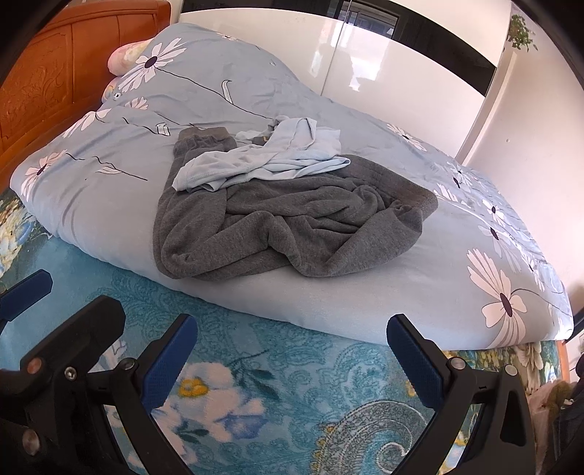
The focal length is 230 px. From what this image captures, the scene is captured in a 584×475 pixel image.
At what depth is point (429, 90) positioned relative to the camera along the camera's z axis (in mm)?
903

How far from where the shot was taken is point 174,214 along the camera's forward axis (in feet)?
0.713

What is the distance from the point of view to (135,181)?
0.270 meters

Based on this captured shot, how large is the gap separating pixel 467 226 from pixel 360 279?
361 millimetres

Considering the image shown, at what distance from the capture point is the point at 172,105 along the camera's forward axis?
42.4 centimetres

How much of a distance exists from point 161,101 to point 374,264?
2.000 feet

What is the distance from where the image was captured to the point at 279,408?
174 mm

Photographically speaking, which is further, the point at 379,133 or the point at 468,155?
the point at 468,155

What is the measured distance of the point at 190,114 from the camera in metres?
0.459

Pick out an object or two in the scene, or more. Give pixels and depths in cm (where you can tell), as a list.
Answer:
- rumpled grey fleece garment (292, 227)
- crumpled pale-blue cotton shirt (263, 157): 28.4 cm

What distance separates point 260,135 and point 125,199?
319 mm

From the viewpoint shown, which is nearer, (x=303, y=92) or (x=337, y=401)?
(x=337, y=401)

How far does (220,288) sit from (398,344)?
0.169 meters

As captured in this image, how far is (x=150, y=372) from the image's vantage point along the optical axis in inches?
2.35

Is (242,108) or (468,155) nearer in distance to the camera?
(242,108)

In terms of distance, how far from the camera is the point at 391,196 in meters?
0.319

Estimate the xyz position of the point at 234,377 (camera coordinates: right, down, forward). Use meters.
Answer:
(-0.054, 0.120, 0.185)

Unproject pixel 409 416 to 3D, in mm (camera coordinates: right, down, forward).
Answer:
(137, 190, 180)
